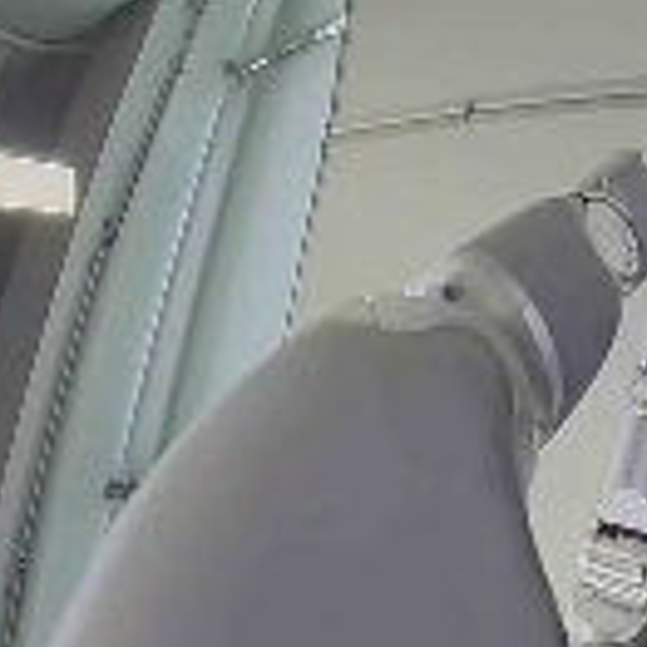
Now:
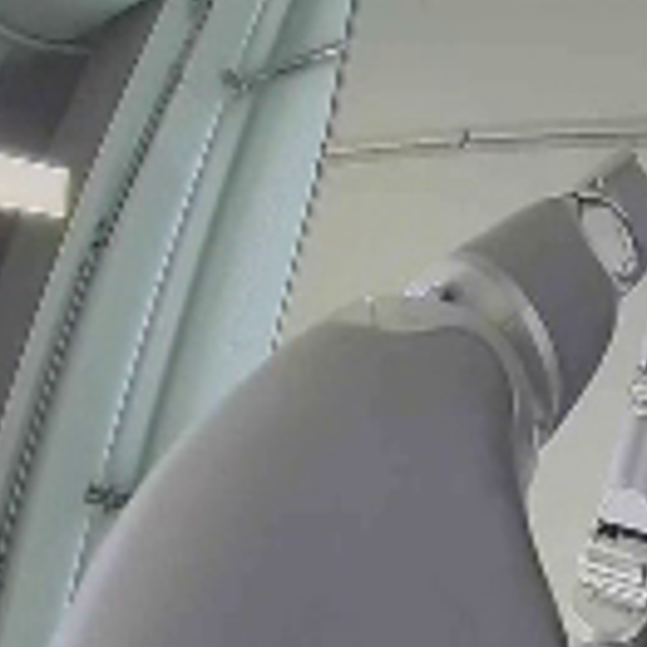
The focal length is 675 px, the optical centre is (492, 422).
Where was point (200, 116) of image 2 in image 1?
[202, 105]
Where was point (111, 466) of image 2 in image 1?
[129, 461]
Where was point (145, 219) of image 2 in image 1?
[152, 212]
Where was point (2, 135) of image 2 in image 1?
[6, 137]
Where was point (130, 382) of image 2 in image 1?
[144, 375]
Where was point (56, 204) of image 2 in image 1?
[64, 203]
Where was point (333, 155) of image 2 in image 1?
[338, 134]
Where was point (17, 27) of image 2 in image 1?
[15, 29]
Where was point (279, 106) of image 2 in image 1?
[280, 90]
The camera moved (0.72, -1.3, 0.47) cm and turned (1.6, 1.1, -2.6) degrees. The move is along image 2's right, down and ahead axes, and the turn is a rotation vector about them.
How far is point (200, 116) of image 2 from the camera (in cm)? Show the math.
Match in image 1: (202, 105)
Lens distortion: too large to triangulate
Estimated depth ≈ 189.3 cm
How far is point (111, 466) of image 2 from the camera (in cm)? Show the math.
Match in image 1: (129, 461)
Lens distortion: too large to triangulate
Estimated depth ≈ 168.0 cm
